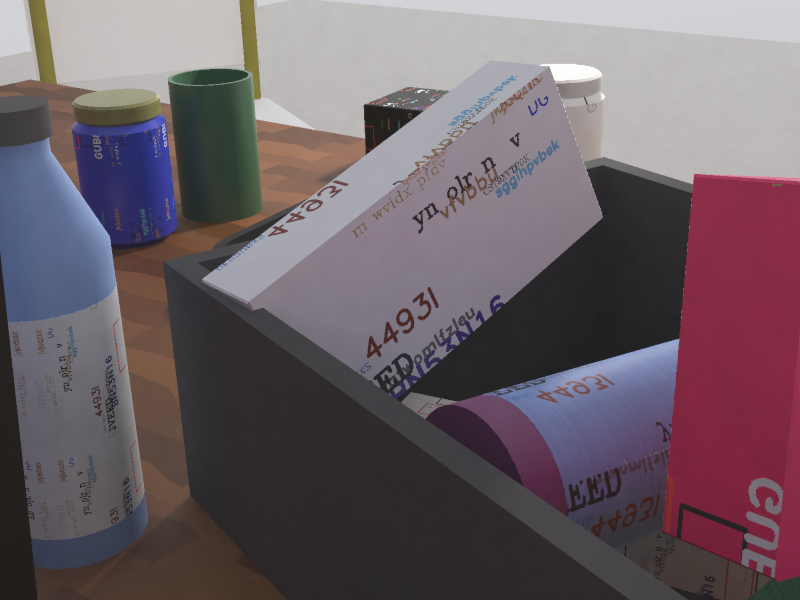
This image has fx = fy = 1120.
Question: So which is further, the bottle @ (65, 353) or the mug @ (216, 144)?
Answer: mug

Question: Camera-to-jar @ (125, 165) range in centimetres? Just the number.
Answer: 82.5

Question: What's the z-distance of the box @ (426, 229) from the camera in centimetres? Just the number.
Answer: 47.9

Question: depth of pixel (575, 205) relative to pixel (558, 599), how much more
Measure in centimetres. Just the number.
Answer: 23.3

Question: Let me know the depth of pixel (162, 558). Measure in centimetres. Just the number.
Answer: 49.1

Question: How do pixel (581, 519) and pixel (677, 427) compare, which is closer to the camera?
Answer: pixel (677, 427)

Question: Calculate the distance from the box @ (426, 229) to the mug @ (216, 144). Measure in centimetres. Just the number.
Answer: 44.1

